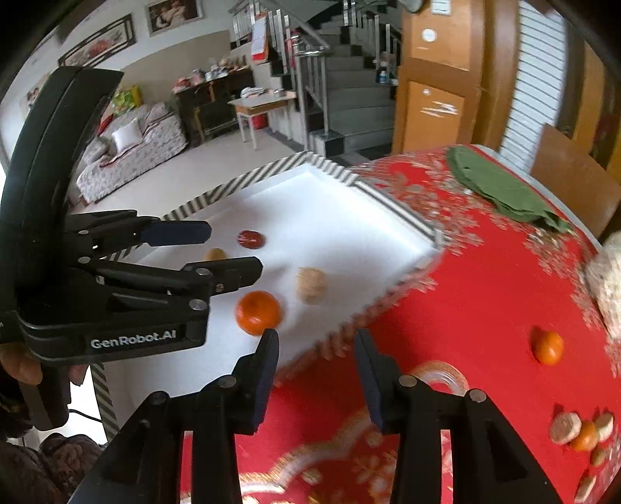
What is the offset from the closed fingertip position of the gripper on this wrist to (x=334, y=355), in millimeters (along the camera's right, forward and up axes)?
(16, 43, -24)

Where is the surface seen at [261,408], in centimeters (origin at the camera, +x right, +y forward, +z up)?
(-1.7, 7.2, -4.6)

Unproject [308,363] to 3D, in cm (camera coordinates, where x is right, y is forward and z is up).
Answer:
(-0.3, 15.9, -6.1)

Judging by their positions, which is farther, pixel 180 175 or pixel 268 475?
pixel 180 175

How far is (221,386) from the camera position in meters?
0.070

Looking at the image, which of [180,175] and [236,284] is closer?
[236,284]

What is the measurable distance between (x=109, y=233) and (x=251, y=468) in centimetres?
18.1

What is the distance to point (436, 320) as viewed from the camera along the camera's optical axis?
18.1 cm

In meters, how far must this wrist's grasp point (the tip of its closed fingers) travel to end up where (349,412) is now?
0.066

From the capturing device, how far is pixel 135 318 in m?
0.065

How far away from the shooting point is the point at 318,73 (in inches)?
55.41

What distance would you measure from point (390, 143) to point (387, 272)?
2495 mm

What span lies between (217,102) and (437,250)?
10.510 feet

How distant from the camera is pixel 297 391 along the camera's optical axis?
15.8 centimetres

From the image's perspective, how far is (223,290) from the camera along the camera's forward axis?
4.71 inches

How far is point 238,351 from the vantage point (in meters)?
0.175

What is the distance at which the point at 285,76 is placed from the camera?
172.4 centimetres

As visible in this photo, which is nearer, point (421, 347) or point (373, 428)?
point (373, 428)

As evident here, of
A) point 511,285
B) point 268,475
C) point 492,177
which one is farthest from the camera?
point 492,177

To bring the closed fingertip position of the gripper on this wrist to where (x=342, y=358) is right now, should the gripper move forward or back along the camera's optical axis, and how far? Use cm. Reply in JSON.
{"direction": "forward", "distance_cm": 4.1}

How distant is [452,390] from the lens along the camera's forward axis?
145 millimetres

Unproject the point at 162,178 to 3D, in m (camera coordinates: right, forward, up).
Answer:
(-1.616, 2.057, 1.045)

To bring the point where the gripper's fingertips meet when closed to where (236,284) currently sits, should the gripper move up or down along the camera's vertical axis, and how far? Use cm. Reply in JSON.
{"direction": "up", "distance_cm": 3.2}

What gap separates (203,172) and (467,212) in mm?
2292

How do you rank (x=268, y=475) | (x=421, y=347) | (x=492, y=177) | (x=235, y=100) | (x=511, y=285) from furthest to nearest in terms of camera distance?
(x=235, y=100), (x=492, y=177), (x=511, y=285), (x=421, y=347), (x=268, y=475)

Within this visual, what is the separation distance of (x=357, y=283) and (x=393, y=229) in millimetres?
77

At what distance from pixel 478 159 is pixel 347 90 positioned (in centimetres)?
219.5
